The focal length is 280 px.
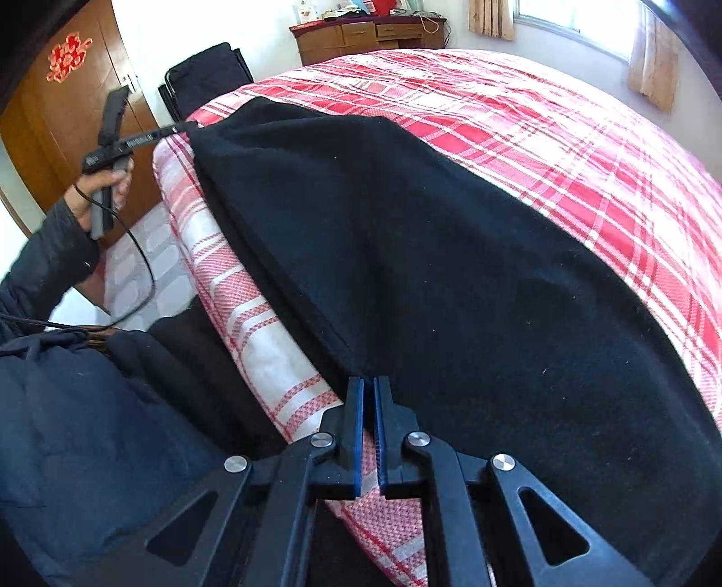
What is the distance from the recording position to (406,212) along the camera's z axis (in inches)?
6.20

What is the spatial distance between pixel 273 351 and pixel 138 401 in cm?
12.4

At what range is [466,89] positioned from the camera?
0.312 m

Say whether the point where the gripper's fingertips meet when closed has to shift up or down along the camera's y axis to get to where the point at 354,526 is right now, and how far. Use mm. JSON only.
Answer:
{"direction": "down", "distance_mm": 65}

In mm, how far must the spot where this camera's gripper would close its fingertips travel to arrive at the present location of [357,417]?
35

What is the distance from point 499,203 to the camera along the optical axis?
150 mm

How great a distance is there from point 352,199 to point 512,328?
0.411ft

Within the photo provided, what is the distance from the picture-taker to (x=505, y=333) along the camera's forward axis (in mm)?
116

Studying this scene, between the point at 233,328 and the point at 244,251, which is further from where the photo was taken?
the point at 244,251

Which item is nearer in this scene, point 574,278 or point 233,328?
point 574,278

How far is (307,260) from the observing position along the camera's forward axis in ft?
0.514

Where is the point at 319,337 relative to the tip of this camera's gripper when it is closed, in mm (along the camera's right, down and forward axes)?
(-23, -24, 5)

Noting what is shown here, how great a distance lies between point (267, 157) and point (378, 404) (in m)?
0.219

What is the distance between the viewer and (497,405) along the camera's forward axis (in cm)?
10.5

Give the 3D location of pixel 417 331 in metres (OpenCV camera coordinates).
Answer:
(0.025, 0.010, 0.127)

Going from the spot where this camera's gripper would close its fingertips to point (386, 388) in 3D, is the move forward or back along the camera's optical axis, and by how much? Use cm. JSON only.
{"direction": "back", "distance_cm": 2.0}

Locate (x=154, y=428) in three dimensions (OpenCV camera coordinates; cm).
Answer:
(-14.0, 7.8, 13.3)

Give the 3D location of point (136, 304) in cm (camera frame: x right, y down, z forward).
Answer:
(-111.5, -3.1, 102.5)

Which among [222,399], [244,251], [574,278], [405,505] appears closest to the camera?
[405,505]

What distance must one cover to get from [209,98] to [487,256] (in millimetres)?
2063

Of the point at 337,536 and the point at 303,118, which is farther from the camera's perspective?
the point at 303,118

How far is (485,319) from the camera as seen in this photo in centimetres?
12.1

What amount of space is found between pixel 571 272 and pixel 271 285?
0.176 metres

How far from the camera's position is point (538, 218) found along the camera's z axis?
14.2cm

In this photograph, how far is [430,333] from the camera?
0.125m

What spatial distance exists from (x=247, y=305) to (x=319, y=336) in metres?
0.062

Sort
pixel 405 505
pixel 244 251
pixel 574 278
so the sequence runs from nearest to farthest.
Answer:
pixel 405 505, pixel 574 278, pixel 244 251
